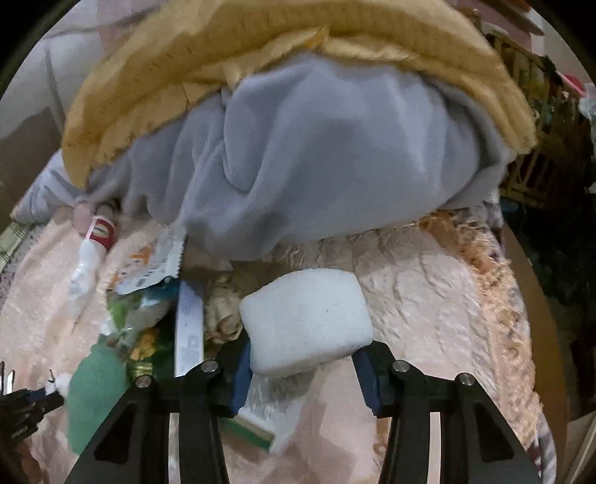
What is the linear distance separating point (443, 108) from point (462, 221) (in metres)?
0.10

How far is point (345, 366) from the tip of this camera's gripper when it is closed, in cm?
4.2

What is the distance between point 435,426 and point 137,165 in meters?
0.33

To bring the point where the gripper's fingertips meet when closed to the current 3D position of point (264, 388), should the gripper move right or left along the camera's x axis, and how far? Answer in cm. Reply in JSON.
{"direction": "left", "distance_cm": 2.1}

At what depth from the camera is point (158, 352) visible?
0.15 m

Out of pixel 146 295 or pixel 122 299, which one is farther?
pixel 122 299

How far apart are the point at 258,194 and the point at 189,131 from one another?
4.27 inches

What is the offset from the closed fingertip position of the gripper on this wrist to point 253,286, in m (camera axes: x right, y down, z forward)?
(-0.034, -0.020, 0.031)

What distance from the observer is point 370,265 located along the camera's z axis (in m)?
0.17

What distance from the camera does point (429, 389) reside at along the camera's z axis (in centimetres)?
6.4

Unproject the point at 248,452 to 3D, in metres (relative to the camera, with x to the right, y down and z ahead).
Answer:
(-0.034, 0.126, 0.113)

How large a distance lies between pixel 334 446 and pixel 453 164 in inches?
8.15

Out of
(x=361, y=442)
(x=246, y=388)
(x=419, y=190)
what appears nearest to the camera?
(x=246, y=388)

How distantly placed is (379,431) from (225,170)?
0.602ft

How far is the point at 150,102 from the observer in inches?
6.38

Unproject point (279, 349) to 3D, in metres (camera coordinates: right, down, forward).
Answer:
(-0.008, 0.035, 0.089)

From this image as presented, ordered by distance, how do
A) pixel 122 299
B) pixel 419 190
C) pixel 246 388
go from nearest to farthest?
pixel 246 388, pixel 419 190, pixel 122 299

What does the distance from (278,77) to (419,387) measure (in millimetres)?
157

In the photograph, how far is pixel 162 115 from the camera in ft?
0.52

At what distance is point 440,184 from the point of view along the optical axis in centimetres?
13.5

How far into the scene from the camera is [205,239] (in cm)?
13.6

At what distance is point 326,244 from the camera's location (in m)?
0.19

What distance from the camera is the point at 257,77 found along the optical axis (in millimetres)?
100

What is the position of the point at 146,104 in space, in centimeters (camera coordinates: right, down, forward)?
(-16.8, -17.5, 16.3)

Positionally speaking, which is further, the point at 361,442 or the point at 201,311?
the point at 201,311

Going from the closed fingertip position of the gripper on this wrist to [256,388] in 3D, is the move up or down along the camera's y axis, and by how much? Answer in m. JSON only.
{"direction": "down", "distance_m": 0.033}

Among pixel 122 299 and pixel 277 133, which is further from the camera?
pixel 122 299
